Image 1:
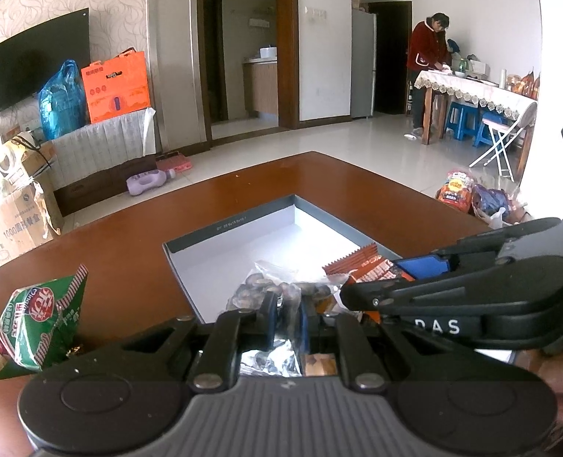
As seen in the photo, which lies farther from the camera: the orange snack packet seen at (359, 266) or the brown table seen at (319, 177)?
My answer is the brown table.
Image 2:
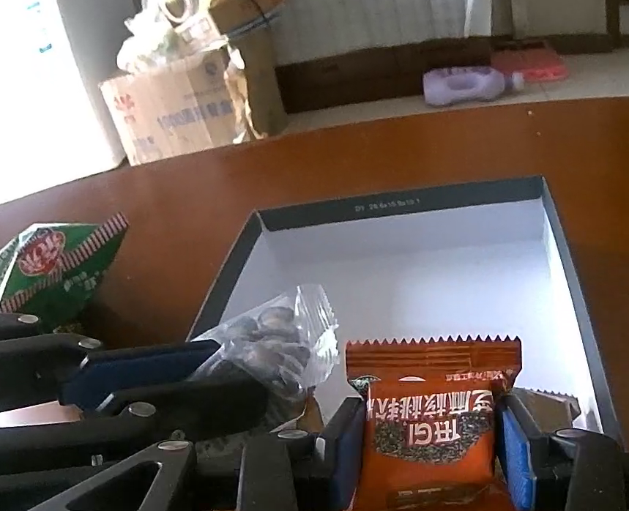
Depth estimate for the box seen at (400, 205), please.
Close to 0.31 meters.
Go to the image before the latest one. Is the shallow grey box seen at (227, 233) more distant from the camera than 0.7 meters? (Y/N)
N
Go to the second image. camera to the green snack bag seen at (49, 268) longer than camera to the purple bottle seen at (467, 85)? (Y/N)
N
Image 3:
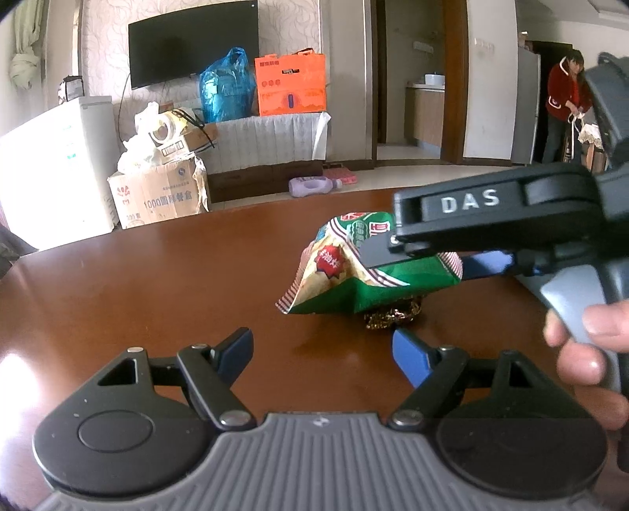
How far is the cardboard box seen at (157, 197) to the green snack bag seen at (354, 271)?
Estimated: 1.41 meters.
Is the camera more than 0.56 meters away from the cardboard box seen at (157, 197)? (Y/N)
Y
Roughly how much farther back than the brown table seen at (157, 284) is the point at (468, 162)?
by 2.34 meters
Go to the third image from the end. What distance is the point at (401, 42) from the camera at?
The camera is 3.44 meters from the point at (401, 42).
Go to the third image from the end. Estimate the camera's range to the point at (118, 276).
About 0.28 meters.
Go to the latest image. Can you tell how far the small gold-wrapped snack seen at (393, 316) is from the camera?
0.22 meters from the camera.
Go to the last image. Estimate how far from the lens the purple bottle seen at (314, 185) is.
The purple bottle seen at (314, 185) sits about 1.74 meters away.
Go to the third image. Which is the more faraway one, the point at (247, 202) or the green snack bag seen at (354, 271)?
The point at (247, 202) is the farther one.
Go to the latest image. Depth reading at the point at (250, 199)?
The point at (250, 199) sits about 1.78 meters away.
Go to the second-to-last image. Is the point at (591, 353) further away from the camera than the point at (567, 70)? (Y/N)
N
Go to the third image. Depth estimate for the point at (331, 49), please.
About 1.76 meters from the camera.
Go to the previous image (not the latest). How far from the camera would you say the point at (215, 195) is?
Estimated at 0.47 meters.
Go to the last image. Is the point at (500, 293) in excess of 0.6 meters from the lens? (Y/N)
N
